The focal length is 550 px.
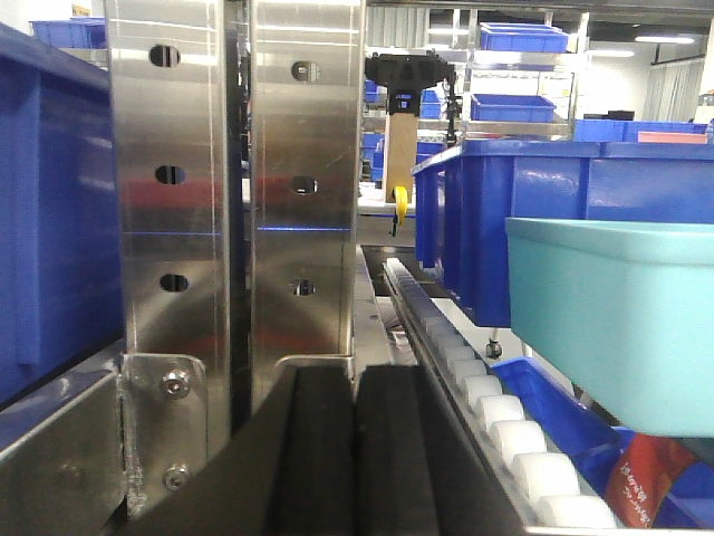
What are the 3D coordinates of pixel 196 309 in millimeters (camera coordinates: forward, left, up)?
(249, 66, -32)

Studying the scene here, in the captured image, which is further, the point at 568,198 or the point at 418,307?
the point at 418,307

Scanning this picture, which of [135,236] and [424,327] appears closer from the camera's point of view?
[135,236]

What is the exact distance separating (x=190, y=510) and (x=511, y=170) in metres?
0.47

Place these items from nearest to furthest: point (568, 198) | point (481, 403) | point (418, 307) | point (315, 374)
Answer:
point (315, 374) < point (481, 403) < point (568, 198) < point (418, 307)

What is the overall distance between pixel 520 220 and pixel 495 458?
220 millimetres

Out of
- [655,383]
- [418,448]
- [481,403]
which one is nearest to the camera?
[418,448]

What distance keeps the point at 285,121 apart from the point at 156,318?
108mm

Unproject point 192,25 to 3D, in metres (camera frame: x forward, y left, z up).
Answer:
(0.223, 0.060, 0.086)

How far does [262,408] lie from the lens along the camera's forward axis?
10.0 centimetres

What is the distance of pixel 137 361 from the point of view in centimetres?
25.8

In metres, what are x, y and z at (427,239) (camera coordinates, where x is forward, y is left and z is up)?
(0.807, -0.125, 0.001)

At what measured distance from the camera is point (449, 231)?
629 millimetres

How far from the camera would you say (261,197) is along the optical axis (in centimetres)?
24.3

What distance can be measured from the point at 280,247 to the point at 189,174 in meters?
0.05

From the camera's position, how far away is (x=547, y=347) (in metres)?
0.41

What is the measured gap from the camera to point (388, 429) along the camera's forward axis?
0.09 metres

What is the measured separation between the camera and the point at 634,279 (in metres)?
0.28

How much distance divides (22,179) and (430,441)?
231mm

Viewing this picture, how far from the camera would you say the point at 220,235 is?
240mm

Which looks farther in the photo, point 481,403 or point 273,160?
point 481,403

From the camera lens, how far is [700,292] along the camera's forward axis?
0.871ft

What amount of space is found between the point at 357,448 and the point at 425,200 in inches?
29.53
